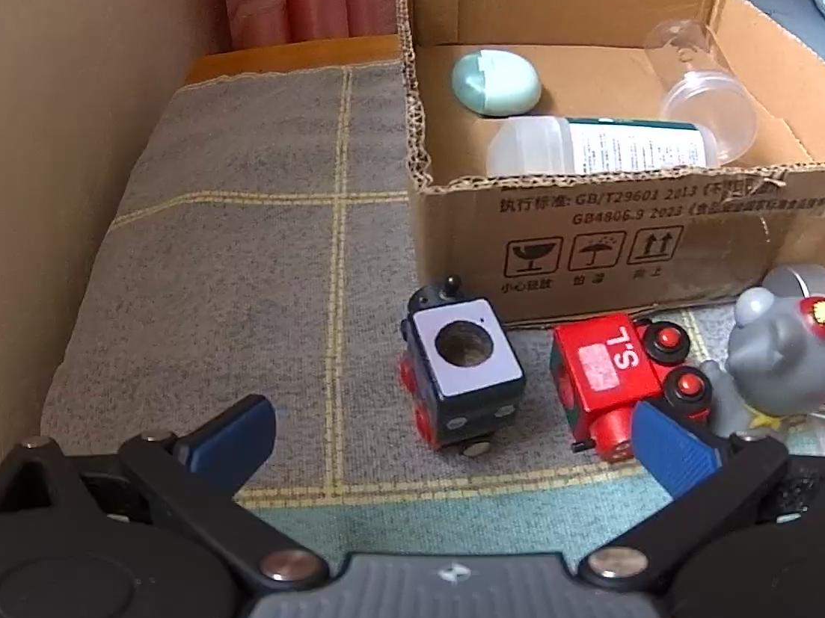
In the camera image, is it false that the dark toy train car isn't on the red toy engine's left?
Yes
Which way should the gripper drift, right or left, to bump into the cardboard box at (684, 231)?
Right
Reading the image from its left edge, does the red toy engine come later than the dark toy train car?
Yes
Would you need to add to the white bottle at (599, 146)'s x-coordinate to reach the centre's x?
No
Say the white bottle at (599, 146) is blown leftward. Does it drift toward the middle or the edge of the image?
The middle
